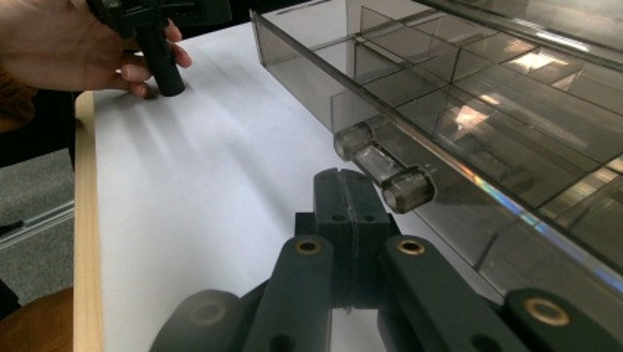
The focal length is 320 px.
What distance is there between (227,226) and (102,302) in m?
0.074

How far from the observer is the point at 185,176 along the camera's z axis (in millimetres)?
228

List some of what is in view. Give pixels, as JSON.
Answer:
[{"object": "clear bar handle", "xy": [382, 170]}]

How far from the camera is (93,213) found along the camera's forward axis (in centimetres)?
23.7

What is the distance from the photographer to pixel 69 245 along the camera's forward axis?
3.454ft

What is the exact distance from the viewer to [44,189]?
1.266 m

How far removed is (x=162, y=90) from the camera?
0.310m

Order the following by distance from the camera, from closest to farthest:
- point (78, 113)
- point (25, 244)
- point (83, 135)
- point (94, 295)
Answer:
point (94, 295) → point (83, 135) → point (78, 113) → point (25, 244)

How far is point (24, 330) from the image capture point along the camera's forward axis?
0.319 m

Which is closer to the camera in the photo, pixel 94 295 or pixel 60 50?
pixel 94 295

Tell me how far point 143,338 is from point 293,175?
12.3 centimetres

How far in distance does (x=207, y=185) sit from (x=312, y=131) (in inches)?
3.47

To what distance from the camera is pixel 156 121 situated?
285 millimetres

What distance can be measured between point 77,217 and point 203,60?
0.212 m

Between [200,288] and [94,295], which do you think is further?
[94,295]

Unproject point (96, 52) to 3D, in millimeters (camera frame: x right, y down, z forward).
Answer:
(-193, -111, 284)

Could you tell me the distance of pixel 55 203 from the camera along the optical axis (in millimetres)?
1205

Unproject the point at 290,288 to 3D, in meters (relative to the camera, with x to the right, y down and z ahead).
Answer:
(-0.004, 0.021, 0.058)
